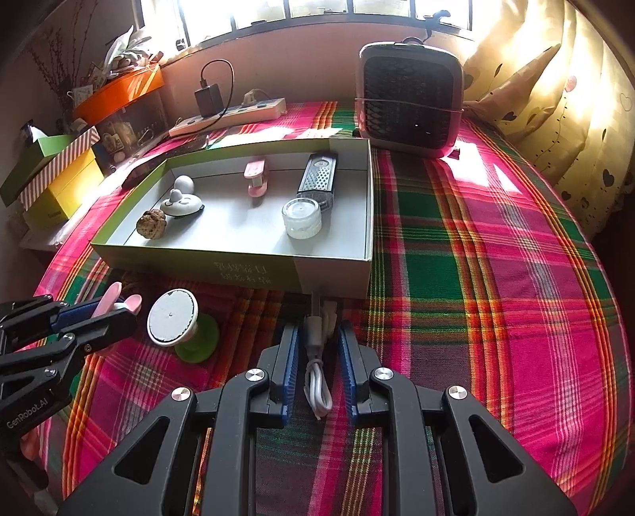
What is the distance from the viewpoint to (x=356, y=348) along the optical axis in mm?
96

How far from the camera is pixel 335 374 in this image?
0.381 ft

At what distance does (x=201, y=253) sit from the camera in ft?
0.424

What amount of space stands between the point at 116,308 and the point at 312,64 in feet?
1.912

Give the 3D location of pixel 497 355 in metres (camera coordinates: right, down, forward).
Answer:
(0.107, 0.052, 0.107)

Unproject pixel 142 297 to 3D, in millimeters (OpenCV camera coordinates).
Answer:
(-137, 25, 158)

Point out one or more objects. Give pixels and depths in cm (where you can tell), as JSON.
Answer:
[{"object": "white coiled cable", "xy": [318, 381]}, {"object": "cream curtain", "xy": [575, 119]}, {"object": "worktop cloth", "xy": [496, 253], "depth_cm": 15.1}, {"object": "sunny window", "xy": [318, 12]}, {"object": "shallow cardboard box", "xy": [238, 266], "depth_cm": 13.3}, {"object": "power strip", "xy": [229, 116], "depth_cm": 38.1}]

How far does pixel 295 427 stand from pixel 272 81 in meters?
0.638

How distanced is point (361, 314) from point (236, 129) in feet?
1.296

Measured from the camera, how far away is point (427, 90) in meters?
0.177

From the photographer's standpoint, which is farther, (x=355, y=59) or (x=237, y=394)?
(x=355, y=59)

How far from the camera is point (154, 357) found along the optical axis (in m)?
0.127

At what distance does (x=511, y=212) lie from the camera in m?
0.180

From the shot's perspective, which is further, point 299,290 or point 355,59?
point 355,59

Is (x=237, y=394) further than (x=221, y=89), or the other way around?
(x=221, y=89)

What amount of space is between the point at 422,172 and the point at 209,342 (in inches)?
9.66

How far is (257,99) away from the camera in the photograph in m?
0.408

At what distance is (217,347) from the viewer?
0.427ft
